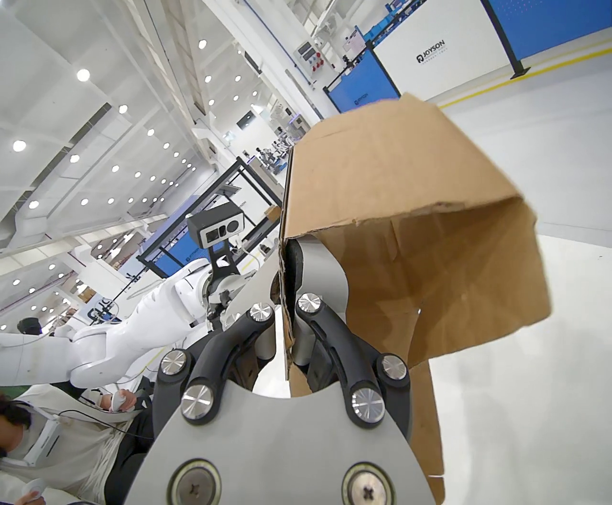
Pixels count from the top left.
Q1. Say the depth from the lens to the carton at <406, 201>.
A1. 0.091 m

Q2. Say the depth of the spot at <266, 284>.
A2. 0.100 m

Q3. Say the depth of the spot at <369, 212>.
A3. 0.093 m

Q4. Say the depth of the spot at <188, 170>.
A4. 6.082 m

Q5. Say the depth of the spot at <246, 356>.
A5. 0.076 m

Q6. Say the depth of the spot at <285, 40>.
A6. 3.095 m

